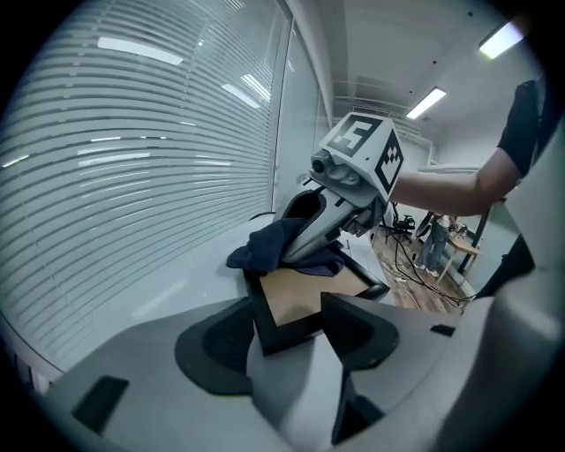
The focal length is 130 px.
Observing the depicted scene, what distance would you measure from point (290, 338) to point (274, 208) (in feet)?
2.72

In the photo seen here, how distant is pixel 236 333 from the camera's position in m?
0.06

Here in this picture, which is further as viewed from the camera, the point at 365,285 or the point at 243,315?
the point at 365,285

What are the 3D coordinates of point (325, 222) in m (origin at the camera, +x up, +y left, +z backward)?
(0.004, -0.042, -0.136)

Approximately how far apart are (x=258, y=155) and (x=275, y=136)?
0.20 m

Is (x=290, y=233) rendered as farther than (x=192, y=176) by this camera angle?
No

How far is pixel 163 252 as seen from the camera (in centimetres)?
29.5

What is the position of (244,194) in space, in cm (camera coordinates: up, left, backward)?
(14.7, 18.5, -59.5)

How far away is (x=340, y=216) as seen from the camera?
0.421 ft

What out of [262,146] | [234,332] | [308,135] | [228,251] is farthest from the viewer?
[308,135]

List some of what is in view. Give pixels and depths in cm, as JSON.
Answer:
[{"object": "cloth", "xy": [274, 248], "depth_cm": 13.5}]

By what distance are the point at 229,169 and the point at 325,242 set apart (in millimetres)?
471

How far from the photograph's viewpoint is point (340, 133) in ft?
0.42

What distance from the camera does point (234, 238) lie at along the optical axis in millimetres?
248

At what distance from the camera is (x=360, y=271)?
0.418 feet

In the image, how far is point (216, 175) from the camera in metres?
0.42

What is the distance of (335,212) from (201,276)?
0.18 m

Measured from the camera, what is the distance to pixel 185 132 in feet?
0.88
